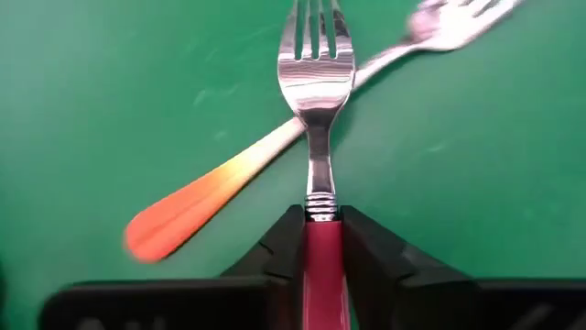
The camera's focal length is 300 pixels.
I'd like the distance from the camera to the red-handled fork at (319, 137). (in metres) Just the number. 0.106
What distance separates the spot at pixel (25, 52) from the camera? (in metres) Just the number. 0.142
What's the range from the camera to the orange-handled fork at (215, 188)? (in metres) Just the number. 0.116
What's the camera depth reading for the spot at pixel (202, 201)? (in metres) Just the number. 0.116
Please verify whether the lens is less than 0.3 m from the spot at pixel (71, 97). Yes.
